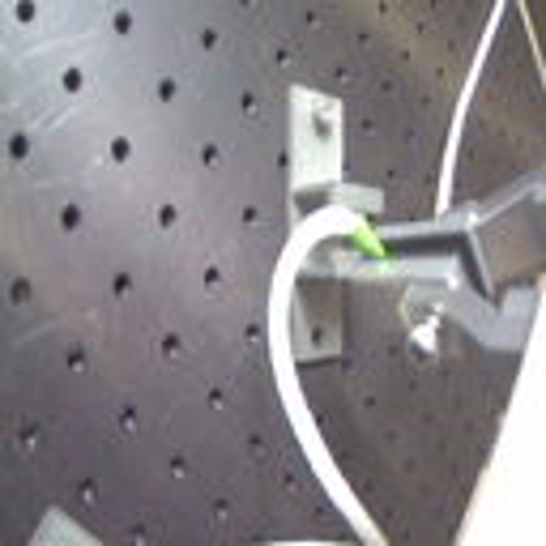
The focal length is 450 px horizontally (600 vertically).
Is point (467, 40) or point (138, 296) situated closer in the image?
point (138, 296)

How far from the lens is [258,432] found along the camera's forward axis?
177 mm

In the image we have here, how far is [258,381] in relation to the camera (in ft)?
0.579

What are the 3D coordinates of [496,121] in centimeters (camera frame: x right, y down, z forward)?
(16.4, -8.7, 30.1)

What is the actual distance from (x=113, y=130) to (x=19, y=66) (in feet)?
0.118

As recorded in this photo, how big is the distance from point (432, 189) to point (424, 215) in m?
0.015

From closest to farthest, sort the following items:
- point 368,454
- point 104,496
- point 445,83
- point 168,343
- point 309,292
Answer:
1. point 104,496
2. point 168,343
3. point 309,292
4. point 368,454
5. point 445,83

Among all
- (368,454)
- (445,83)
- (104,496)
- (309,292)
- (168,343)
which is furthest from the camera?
(445,83)

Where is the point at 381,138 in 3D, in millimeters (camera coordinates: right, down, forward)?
(53, -52, 219)

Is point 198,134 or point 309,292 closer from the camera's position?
point 198,134

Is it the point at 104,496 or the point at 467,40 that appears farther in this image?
the point at 467,40

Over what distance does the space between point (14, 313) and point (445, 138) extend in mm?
238

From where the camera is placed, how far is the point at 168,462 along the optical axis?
0.154 metres

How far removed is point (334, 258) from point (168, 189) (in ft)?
0.204

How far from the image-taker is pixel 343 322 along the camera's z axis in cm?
20.5

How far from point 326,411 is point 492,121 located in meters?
0.212

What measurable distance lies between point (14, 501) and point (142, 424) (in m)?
0.049

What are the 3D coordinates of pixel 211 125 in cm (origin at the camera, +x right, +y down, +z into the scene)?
(-2.4, -4.2, 16.2)

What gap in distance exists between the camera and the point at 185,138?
156mm

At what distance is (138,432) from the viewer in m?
0.147

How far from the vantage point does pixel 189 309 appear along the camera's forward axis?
0.159m

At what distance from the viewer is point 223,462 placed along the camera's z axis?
0.167 meters

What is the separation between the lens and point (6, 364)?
120 mm
